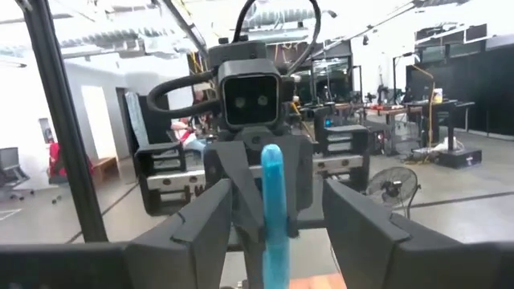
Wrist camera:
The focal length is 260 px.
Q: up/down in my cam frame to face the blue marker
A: down
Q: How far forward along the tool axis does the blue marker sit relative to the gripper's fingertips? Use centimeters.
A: 1.2
